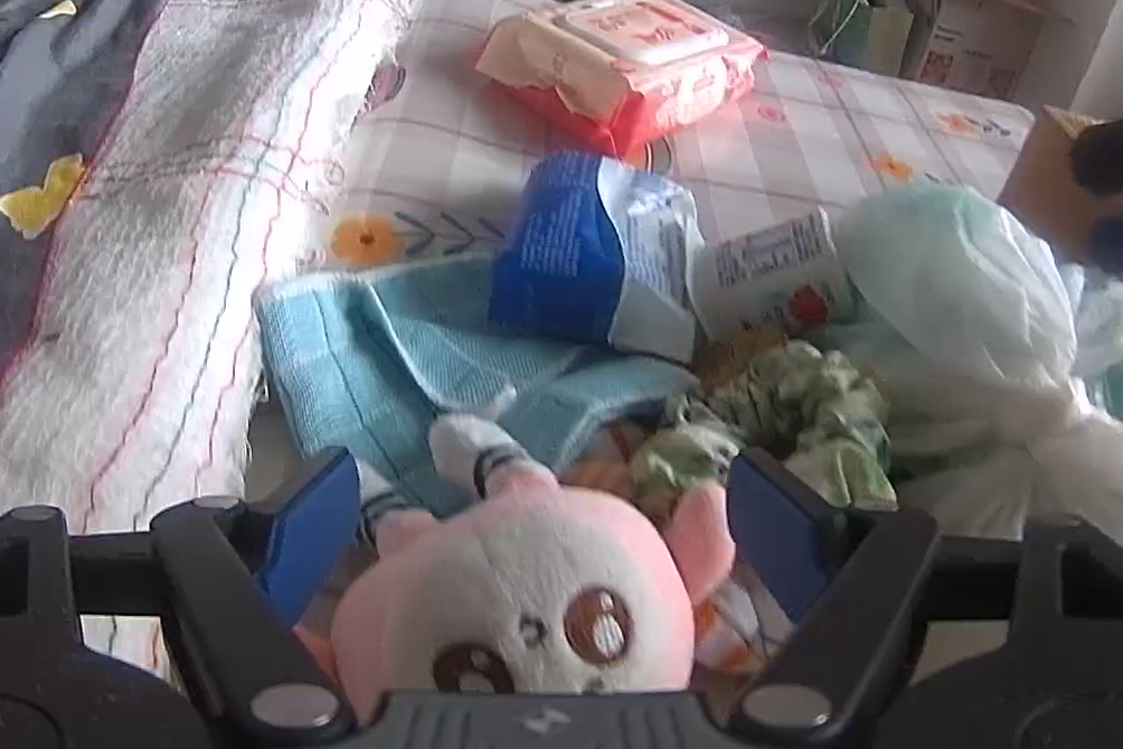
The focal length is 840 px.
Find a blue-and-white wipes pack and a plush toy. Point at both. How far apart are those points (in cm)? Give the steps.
Blue-and-white wipes pack: at (593, 264), depth ≈ 33.0 cm
Plush toy: at (544, 588), depth ≈ 18.9 cm
Gap in the image plane ≈ 8.0 cm
Depth gap = 33.0 - 18.9 = 14.1 cm
Distance = √(gap in the image plane² + depth gap²) = √(8.0² + 14.1²) = 16.2 cm
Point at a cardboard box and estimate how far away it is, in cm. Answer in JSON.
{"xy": [979, 21], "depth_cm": 161.4}
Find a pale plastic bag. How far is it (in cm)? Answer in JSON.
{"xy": [966, 315], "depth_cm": 26.2}
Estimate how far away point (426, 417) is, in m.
0.302
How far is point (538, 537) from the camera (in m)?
0.197
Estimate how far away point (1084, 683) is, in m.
0.055
